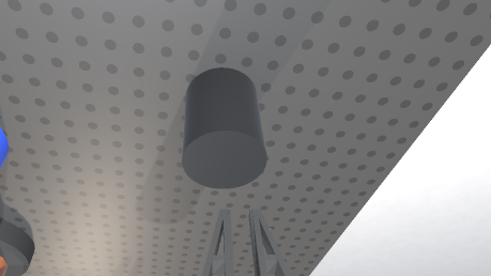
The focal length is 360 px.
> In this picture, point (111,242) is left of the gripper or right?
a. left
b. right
a
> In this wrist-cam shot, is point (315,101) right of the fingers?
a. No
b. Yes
b
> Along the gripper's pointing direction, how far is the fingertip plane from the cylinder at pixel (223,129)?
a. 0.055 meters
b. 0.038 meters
b
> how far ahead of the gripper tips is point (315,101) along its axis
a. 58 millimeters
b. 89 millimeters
b
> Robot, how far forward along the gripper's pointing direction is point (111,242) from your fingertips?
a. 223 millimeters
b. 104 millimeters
b
